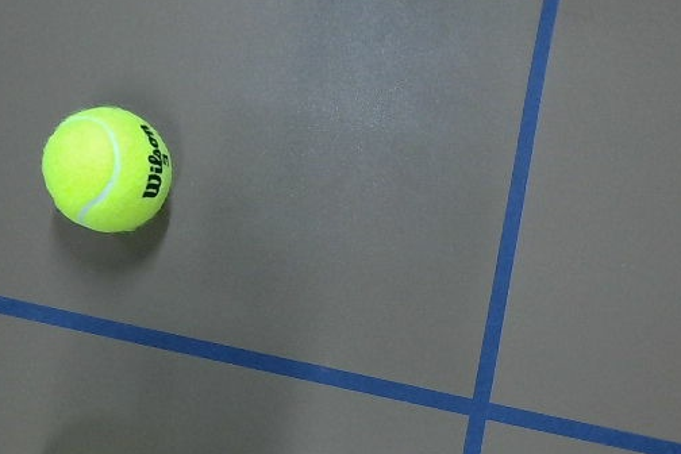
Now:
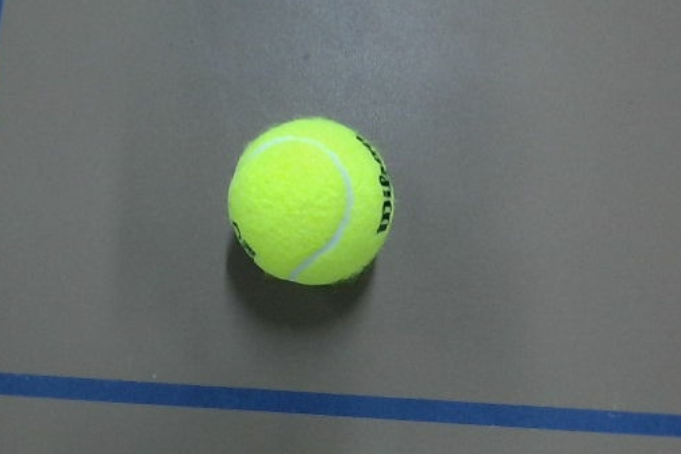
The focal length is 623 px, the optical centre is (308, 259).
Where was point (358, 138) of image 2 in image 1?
[143, 126]
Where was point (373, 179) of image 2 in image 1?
[141, 156]
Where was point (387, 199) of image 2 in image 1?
[154, 173]
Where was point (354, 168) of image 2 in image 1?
[125, 146]
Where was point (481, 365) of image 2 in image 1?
[232, 316]
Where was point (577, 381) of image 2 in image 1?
[303, 339]
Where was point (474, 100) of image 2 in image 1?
[267, 116]
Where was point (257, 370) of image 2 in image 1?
[61, 295]
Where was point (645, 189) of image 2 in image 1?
[384, 202]
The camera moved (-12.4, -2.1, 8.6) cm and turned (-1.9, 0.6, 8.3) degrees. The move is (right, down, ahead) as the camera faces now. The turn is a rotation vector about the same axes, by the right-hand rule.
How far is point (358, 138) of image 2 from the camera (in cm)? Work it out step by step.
In image 1: (143, 126)
Lens distortion: small
Without the rotation = (143, 126) rotated by (1.9, -0.6, -8.3) degrees = (116, 130)
Shift in x = 116 - 358 = -242 px
Pixels from centre = 116 - 308 = -192 px
Depth = (focal length * move right - pixels from centre * move ahead) / shift = (623 * (-12.4) - (-192) * 8.6) / (-242) = (-7725.2 - (-1651.2)) / (-242) = -6074 / (-242) = 25.1 cm
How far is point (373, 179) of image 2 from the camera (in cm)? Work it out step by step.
In image 1: (141, 156)
Lens distortion: small
Without the rotation = (141, 156) rotated by (1.9, -0.6, -8.3) degrees = (118, 160)
Shift in x = 118 - 373 = -255 px
Pixels from centre = 118 - 308 = -190 px
Depth = (focal length * move right - pixels from centre * move ahead) / shift = (623 * (-12.4) - (-190) * 8.6) / (-255) = (-7725.2 - (-1634)) / (-255) = -6091.2 / (-255) = 23.9 cm
